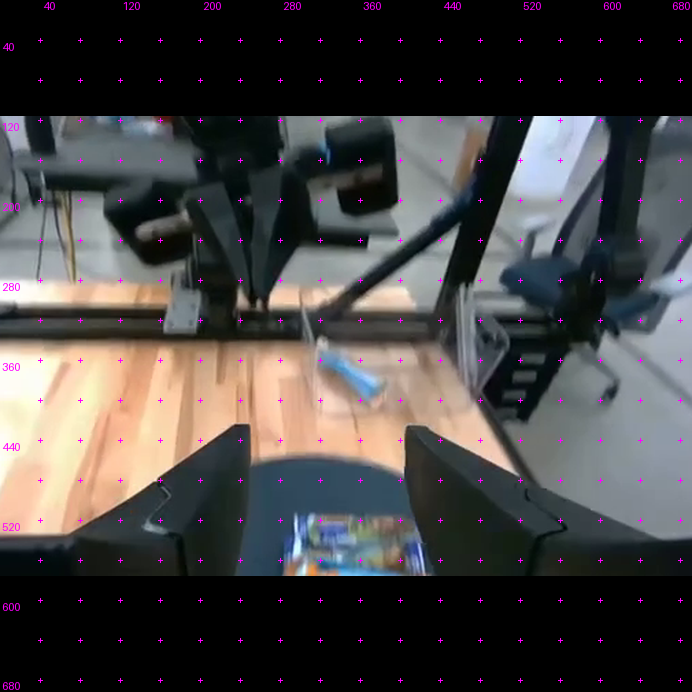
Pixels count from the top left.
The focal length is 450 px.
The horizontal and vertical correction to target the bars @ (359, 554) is 5.5 cm to the right and 24.7 cm down.
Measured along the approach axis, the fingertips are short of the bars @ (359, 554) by 22.8 cm.
